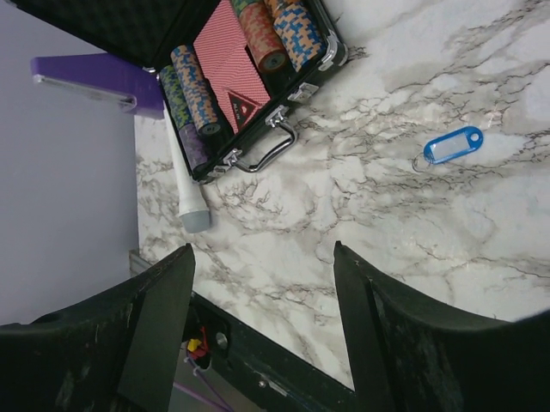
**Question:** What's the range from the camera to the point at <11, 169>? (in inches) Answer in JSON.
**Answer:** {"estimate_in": 24.4}

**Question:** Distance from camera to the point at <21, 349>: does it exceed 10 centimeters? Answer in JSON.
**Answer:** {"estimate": false}

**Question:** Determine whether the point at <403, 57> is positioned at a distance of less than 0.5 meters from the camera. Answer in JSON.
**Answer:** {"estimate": true}

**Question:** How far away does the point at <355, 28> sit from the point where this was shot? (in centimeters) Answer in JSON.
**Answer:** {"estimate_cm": 34.3}

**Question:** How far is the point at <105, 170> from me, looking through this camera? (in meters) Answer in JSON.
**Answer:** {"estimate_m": 0.742}

